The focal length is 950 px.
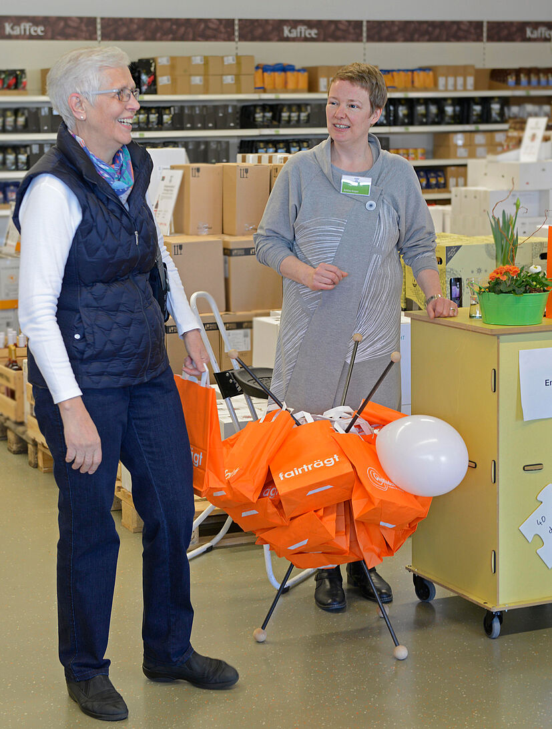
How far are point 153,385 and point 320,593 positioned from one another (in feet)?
3.55

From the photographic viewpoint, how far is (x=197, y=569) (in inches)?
135

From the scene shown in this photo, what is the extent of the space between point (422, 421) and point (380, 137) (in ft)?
20.7

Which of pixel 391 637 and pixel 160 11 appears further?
pixel 160 11

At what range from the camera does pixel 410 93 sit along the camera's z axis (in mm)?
8617

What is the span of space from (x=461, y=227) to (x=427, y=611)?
3.94 meters

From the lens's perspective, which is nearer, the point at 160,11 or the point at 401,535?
the point at 401,535

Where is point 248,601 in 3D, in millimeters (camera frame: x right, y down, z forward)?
(-90, 779, 3117)

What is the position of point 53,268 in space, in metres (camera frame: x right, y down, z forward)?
(-0.49, -0.21, 2.08)

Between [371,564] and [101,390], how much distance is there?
0.96m

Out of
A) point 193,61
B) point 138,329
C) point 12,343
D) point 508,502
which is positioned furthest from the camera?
point 193,61

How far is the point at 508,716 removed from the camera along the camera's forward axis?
93.0 inches

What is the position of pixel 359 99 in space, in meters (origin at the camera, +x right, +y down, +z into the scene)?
(0.24, -0.77, 2.76)

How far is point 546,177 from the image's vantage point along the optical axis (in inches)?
260

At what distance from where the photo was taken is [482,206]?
20.7ft

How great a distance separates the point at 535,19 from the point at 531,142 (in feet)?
10.4

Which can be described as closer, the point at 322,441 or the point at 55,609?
the point at 322,441

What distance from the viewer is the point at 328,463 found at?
8.08ft

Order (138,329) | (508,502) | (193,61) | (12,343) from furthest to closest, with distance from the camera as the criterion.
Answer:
(193,61), (12,343), (508,502), (138,329)

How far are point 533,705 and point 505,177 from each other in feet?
16.2

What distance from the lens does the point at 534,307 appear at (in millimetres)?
2648

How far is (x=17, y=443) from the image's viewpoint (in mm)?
5070

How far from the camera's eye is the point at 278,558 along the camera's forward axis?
11.6 ft
